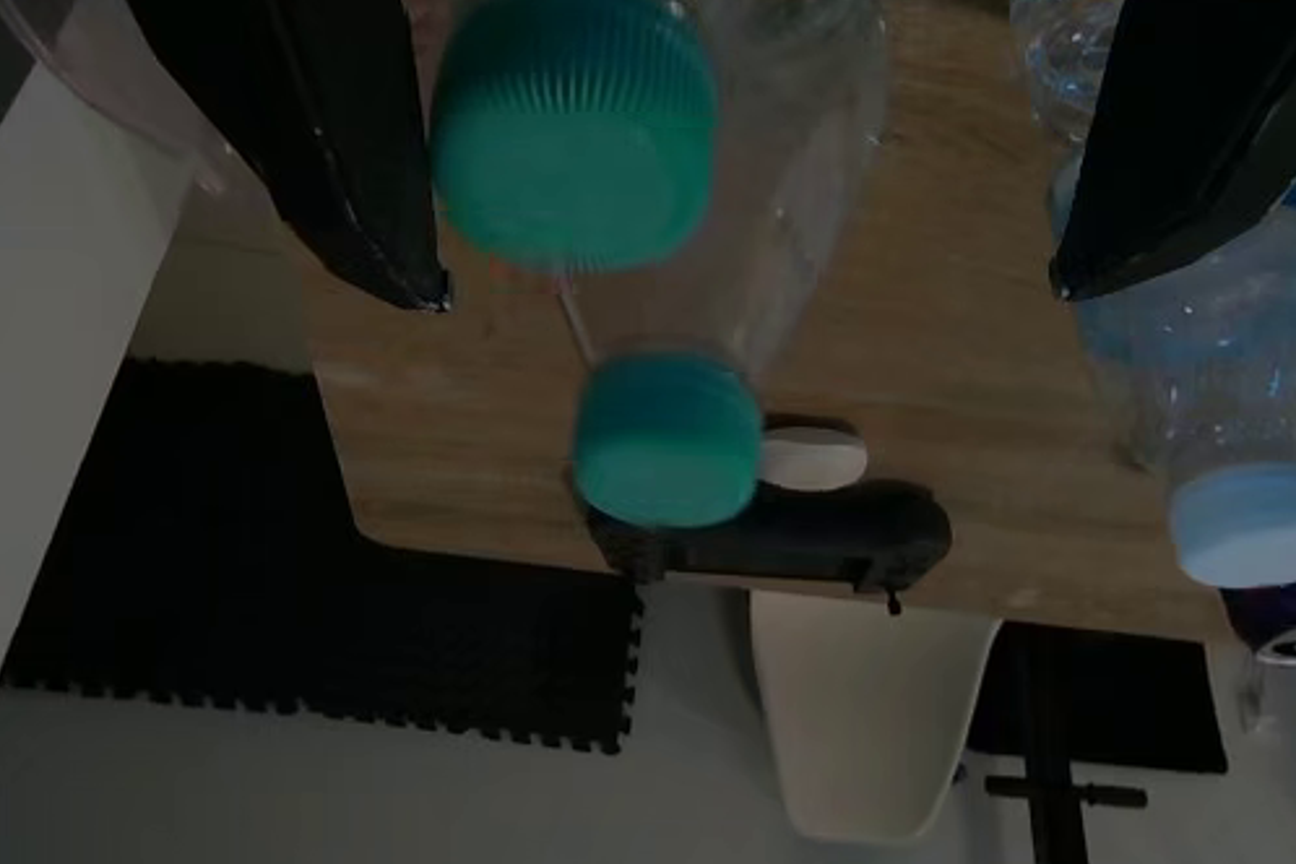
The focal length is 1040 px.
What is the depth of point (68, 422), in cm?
45.3
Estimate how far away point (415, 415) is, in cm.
57.1
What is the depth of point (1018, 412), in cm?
52.6
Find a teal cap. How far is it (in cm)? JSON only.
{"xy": [579, 100], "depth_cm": 9.2}
